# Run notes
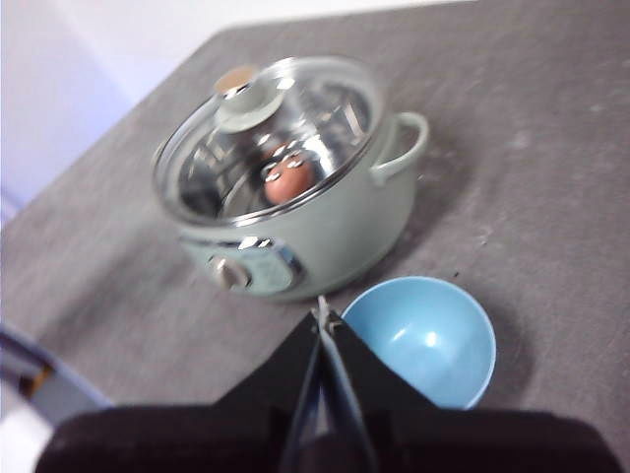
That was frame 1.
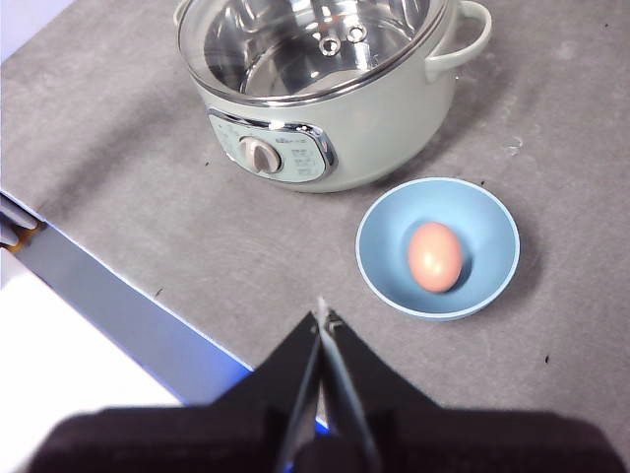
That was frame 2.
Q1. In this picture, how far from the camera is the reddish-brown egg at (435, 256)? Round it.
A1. The camera is 35 centimeters from the reddish-brown egg at (435, 256).

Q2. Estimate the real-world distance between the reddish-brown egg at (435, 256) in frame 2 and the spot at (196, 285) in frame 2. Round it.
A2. That's roughly 23 centimeters.

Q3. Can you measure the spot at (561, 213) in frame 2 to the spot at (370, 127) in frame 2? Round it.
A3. Approximately 18 centimeters.

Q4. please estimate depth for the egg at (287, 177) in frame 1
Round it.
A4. I'd say 46 centimeters.

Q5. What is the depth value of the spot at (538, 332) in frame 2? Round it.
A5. It's roughly 34 centimeters from the lens.

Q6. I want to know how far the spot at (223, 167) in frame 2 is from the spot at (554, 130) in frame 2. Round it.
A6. I'd say 34 centimeters.

